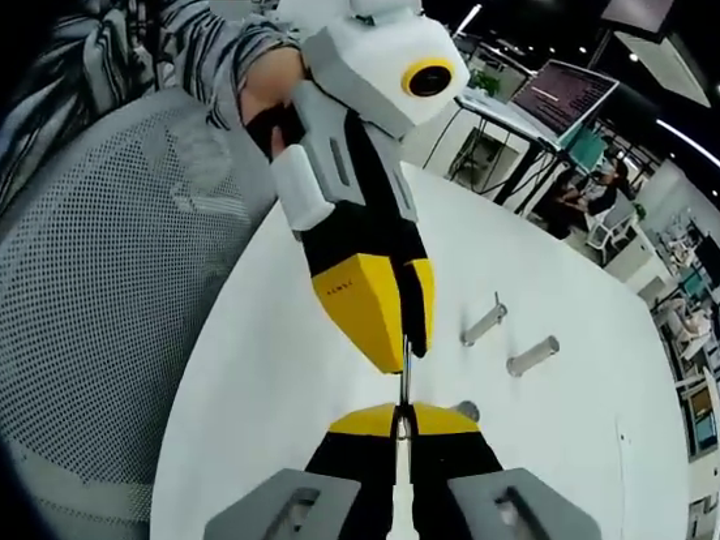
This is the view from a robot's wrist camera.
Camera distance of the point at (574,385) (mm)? about 273 mm
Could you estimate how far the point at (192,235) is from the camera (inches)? about 8.9 in
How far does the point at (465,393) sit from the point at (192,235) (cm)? about 30.0 cm
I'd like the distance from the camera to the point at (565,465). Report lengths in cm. about 19.1 cm
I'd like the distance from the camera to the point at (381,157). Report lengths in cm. about 14.3 cm
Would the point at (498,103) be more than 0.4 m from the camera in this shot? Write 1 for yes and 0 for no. 1
